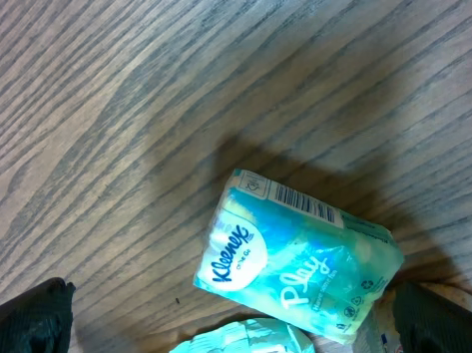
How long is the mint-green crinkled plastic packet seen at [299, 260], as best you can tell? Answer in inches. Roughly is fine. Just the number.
3

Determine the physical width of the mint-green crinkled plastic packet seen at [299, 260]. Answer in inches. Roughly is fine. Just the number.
2

